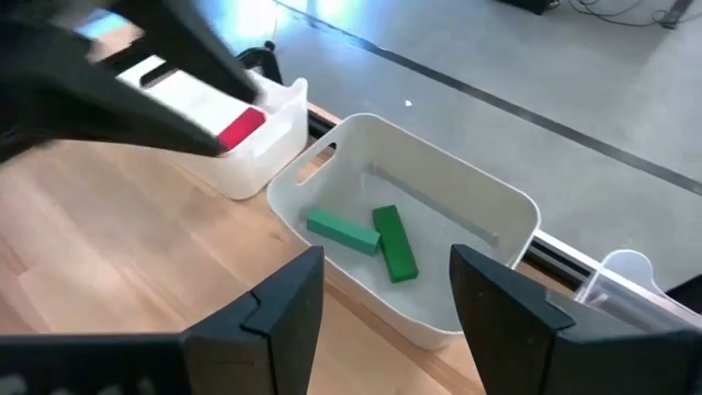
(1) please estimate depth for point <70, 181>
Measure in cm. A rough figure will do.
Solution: The depth is 41 centimetres.
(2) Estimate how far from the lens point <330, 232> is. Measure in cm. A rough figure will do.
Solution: Somewhere near 35 centimetres.
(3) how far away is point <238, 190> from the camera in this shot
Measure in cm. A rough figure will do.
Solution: Around 38 centimetres.
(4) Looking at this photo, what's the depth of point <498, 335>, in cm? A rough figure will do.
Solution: 8 centimetres.
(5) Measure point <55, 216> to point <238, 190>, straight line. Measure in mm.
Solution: Looks like 205 millimetres.
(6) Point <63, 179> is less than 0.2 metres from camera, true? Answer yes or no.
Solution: No
